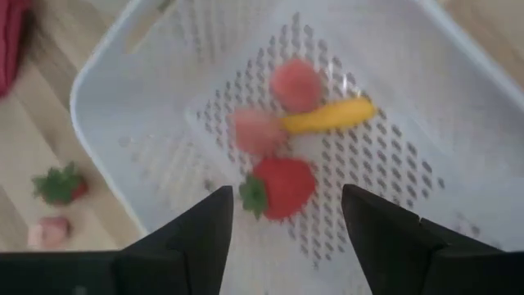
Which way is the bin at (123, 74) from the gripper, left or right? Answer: Left.
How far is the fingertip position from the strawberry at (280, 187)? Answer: 5.0 centimetres.
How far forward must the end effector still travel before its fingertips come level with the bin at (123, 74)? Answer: 5.3 centimetres.
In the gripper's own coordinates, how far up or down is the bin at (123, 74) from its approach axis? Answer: 4.3 centimetres up.
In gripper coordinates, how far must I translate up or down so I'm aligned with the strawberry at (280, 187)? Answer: 2.2 centimetres down.
